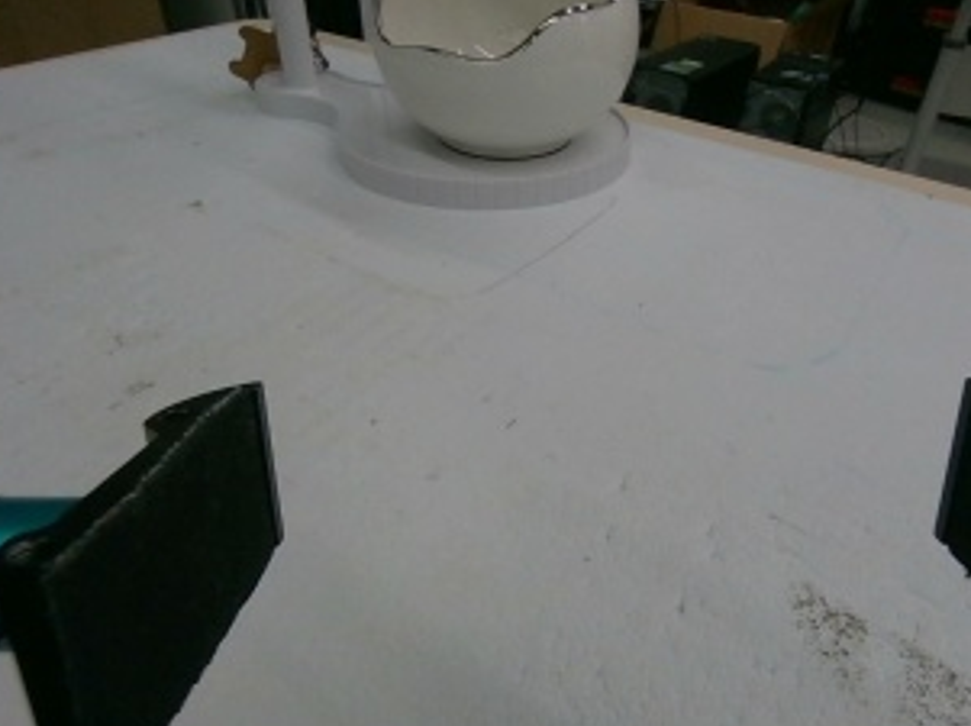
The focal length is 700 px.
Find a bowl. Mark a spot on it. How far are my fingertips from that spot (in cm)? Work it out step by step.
Where the fingertips would meet: pixel (586, 421), depth ~ 11.2 cm
Bowl: pixel (504, 66), depth ~ 30.9 cm
Forward = object depth - fingertip depth = 30.9 - 11.2 = 19.7 cm
Right of the fingertips ~ -2.0 cm
Down from the fingertips ~ -14.5 cm
Distance = sqrt(forward**2 + right**2 + down**2) = sqrt(19.7**2 + (-2.0)**2 + (-14.5)**2) = 24.5 cm
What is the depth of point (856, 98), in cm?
254.8
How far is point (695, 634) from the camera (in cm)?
17.2
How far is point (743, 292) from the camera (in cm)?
29.6
